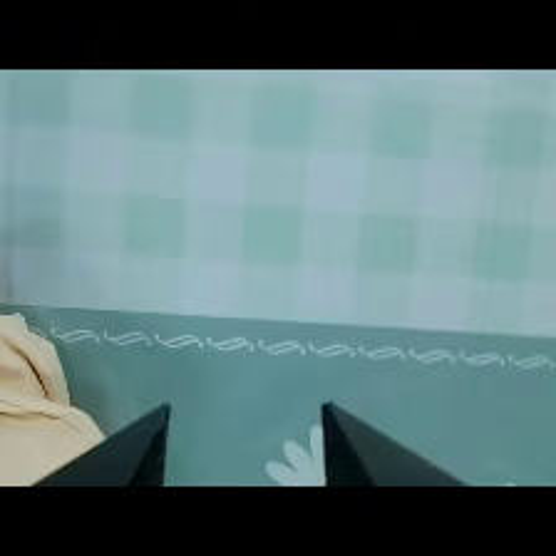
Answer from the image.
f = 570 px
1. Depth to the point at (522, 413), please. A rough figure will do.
approximately 17 in
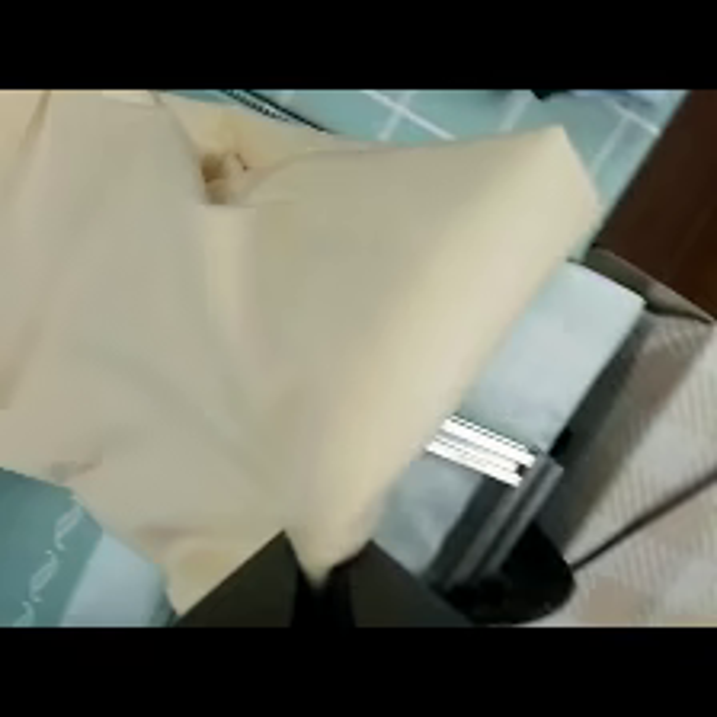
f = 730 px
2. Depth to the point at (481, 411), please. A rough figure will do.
approximately 21 in
